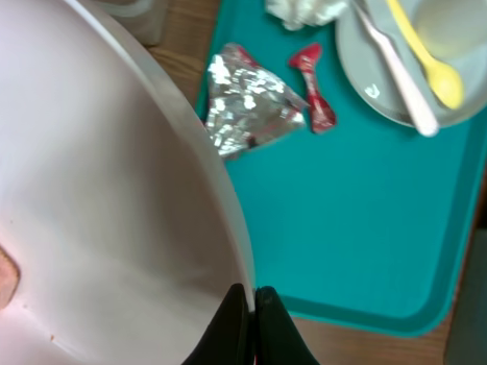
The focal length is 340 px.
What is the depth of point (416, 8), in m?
0.347
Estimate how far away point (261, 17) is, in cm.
34.5
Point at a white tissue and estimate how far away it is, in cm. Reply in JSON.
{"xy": [303, 7], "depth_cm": 30.6}
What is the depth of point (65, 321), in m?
0.134
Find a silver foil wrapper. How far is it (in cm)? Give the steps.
Pixel: (257, 106)
Edges: (225, 46), (268, 142)
Apparent size = sqrt((268 - 225)^2 + (142 - 46)^2) = 105 px
Actual size: about 9.8 cm
Distance from the camera = focal length * actual size / apparent size = 340 * 9.8 / 105 = 31.7 cm
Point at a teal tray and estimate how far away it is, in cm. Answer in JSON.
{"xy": [357, 194], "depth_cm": 35.6}
